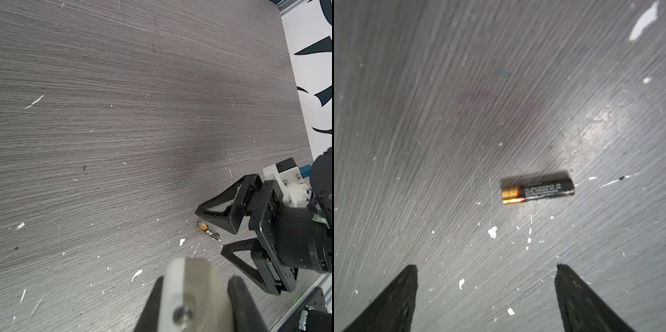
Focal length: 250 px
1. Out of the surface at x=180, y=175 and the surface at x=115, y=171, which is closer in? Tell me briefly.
Closer: the surface at x=115, y=171
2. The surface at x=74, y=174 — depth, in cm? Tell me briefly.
Looks like 28.6 centimeters.
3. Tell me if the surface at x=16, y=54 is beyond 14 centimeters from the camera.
yep
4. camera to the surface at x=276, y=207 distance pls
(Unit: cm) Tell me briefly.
Estimated at 25.1 centimeters.
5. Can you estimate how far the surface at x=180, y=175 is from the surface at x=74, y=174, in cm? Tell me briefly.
14.9 centimeters
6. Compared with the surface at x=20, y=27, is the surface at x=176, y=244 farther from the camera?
yep
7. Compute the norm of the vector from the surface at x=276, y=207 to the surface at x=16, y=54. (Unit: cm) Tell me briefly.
Close to 30.9 centimeters.
